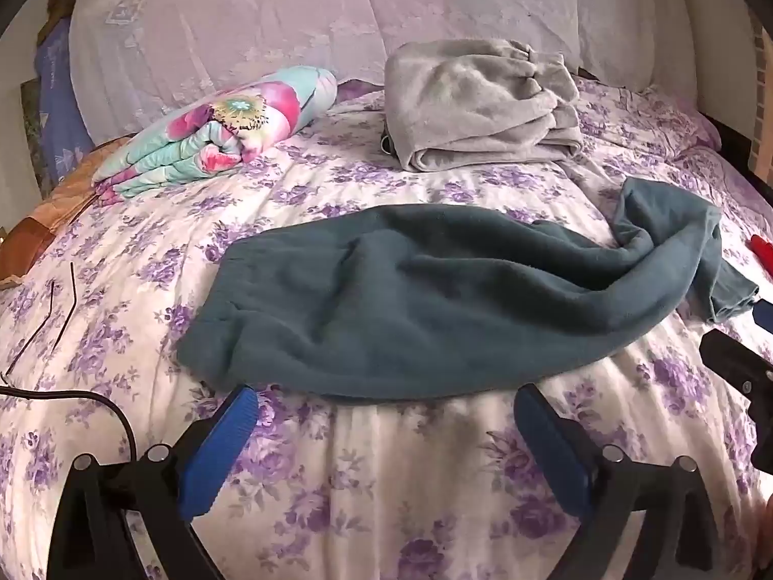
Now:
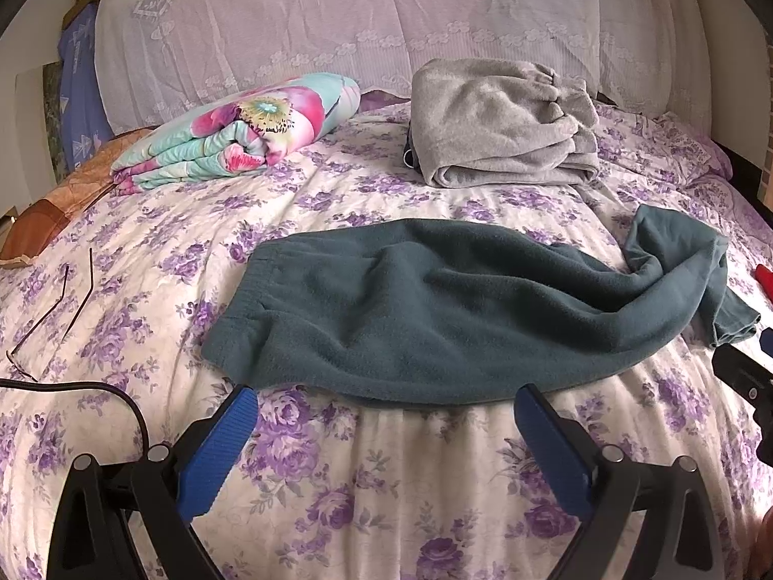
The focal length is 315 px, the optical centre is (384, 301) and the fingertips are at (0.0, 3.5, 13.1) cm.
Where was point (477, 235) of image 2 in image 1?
[453, 218]
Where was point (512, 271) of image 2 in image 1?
[490, 253]
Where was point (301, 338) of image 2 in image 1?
[270, 337]
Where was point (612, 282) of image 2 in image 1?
[599, 258]
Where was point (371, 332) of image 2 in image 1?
[342, 326]
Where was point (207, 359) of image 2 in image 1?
[184, 364]
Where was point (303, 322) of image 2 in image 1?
[273, 320]
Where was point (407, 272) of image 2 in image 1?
[380, 261]
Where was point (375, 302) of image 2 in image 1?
[347, 294]
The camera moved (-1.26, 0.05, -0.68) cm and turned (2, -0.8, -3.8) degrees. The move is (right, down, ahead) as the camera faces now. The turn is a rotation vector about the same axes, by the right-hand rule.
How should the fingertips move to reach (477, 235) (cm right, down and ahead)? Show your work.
Match in image 1: (453, 218)
Lens distortion: too large to triangulate
Depth by eye ≈ 20.7 cm
Right of the camera ≈ 6.4 cm
Down from the camera ≈ -4.6 cm
Offset = (right, down, depth) - fingertips = (6.4, -4.6, 20.7) - (0.0, 3.5, 13.1) = (6.4, -8.1, 7.6) cm
Is that point where the fingertips would close? no
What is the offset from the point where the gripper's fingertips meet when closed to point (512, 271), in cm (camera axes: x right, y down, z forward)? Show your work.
Match in image 1: (490, 253)
Lens distortion: too large to triangulate
Depth by eye ≈ 19.1 cm
Right of the camera ≈ 8.2 cm
Down from the camera ≈ -1.9 cm
Offset = (right, down, depth) - fingertips = (8.2, -1.9, 19.1) - (0.0, 3.5, 13.1) = (8.2, -5.4, 6.0) cm
Is that point where the fingertips would close? no
